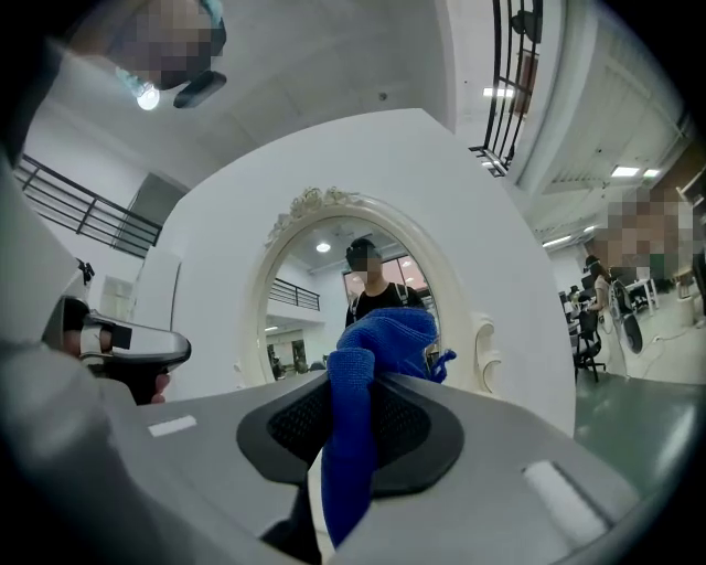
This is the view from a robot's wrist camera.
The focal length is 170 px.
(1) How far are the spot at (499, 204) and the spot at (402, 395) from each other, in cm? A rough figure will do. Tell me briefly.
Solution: Roughly 46 cm.
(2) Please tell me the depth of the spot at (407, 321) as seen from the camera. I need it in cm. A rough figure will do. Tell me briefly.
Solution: Roughly 11 cm.
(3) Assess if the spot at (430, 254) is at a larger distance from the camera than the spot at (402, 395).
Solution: Yep.
